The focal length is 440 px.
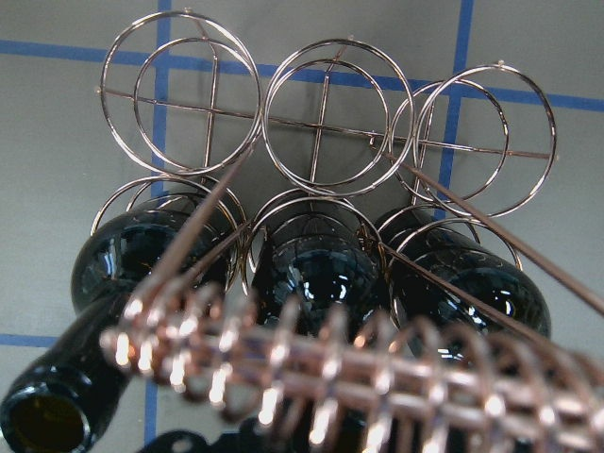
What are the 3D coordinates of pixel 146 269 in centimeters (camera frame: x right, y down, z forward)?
(-6.8, 1.9, 18.5)

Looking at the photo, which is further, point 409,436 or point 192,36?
point 192,36

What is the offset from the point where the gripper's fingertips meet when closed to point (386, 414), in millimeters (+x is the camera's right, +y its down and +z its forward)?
(11, -7, -38)

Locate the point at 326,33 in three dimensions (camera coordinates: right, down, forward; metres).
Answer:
(0.014, -0.149, 0.342)

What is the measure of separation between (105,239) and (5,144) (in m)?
0.220

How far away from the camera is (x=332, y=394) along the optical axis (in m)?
0.121

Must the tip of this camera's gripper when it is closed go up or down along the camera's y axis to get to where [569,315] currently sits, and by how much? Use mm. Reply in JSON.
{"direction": "down", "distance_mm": 24}

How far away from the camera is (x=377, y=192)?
1.200 ft

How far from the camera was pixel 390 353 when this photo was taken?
0.416 feet

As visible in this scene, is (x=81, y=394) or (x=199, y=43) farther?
(x=199, y=43)

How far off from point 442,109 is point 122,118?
0.257 meters

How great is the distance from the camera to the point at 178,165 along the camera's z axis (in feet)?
1.103

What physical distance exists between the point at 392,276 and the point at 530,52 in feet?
0.764

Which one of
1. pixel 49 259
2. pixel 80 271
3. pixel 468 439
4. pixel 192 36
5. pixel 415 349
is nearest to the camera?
pixel 468 439

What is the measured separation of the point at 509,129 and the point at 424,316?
0.700ft

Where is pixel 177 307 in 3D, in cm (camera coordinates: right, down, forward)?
(-4.6, 3.0, 15.4)

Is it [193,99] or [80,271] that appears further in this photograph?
[193,99]

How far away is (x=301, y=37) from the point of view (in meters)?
0.342

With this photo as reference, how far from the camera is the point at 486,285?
0.686 feet

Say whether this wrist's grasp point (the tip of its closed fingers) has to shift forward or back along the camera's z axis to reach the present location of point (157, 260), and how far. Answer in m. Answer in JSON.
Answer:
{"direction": "forward", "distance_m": 0.029}

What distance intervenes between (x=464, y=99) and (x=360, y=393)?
302 millimetres

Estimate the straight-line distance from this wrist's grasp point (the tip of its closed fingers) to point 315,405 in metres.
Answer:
0.036

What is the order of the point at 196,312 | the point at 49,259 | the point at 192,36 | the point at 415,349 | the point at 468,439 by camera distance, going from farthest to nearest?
the point at 49,259
the point at 192,36
the point at 415,349
the point at 196,312
the point at 468,439

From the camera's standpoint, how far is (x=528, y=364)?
131 mm

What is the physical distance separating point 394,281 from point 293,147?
0.483 ft

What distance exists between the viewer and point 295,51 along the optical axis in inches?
13.43

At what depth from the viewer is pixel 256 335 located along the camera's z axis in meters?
0.128
